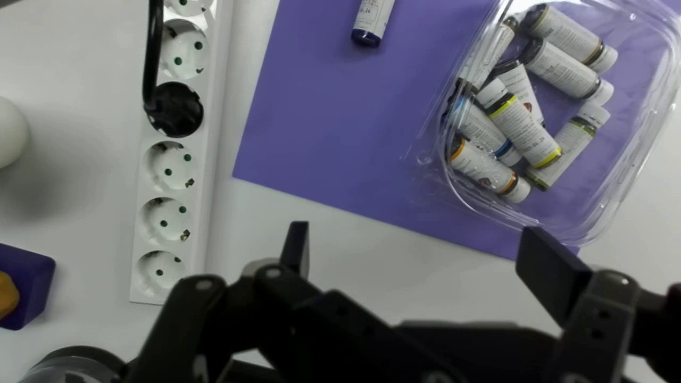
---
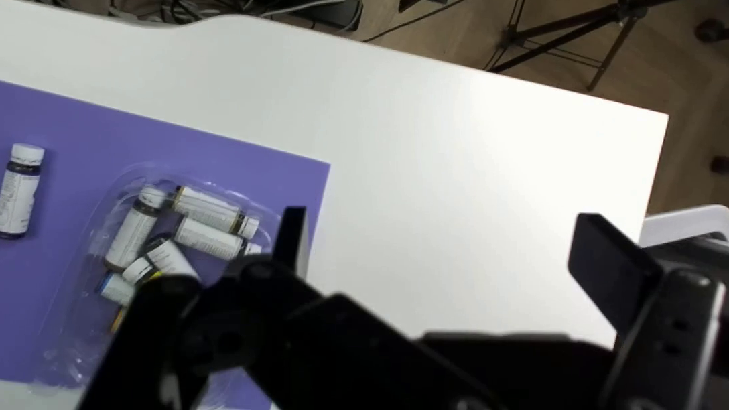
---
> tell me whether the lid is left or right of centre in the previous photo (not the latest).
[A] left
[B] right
[B] right
